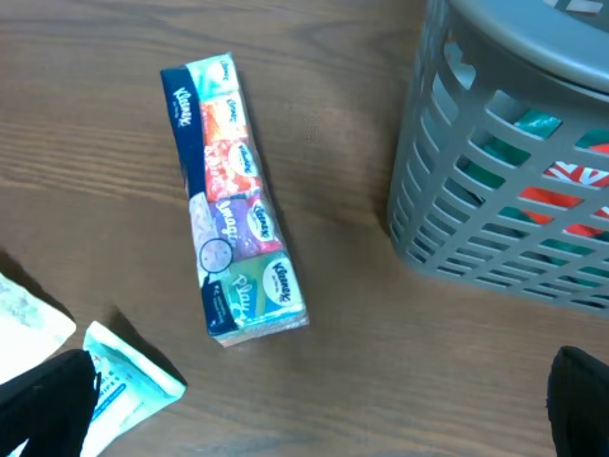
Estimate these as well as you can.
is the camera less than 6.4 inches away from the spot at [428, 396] No.
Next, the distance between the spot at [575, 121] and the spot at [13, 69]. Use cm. About 54.6 centimeters.
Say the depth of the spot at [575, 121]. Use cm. About 15.6 centimeters.
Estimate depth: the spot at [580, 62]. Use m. About 0.127 meters.
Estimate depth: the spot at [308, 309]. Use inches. About 14.1 inches.
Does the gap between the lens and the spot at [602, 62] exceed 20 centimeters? No.
